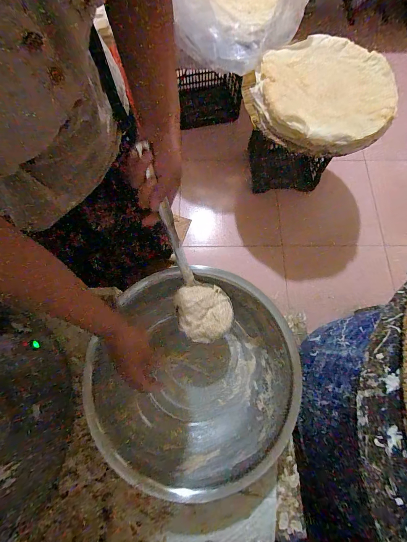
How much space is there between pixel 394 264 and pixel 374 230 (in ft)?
0.65

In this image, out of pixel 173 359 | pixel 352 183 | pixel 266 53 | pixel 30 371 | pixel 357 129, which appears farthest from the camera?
pixel 352 183

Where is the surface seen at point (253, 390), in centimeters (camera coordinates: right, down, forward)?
(10.4, 24.8, 53.8)

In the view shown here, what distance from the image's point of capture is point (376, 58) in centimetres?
86.8

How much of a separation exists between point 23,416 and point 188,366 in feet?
0.97

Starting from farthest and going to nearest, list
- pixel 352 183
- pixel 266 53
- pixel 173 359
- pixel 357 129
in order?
1. pixel 352 183
2. pixel 266 53
3. pixel 357 129
4. pixel 173 359

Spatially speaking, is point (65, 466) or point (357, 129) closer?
point (65, 466)

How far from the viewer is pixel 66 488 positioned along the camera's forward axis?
473 millimetres

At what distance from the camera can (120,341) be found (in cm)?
54.8

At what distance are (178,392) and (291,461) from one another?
25.8 centimetres

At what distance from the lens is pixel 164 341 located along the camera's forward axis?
22.63 inches

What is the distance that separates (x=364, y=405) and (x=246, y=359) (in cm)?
23.8

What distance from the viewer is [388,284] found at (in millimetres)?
1177

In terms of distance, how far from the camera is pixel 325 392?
572 mm

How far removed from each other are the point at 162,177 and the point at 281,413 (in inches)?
17.72

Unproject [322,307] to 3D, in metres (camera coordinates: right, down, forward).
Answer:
(0.537, 0.164, 1.167)

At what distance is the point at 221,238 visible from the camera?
1.30m

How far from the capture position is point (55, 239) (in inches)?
19.50

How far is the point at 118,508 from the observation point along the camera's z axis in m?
0.48

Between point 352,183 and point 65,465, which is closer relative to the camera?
point 65,465

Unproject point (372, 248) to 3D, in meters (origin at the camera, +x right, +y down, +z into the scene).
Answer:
(0.841, -0.111, 1.284)

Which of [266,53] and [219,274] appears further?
[266,53]

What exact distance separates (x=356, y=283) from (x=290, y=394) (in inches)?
38.00
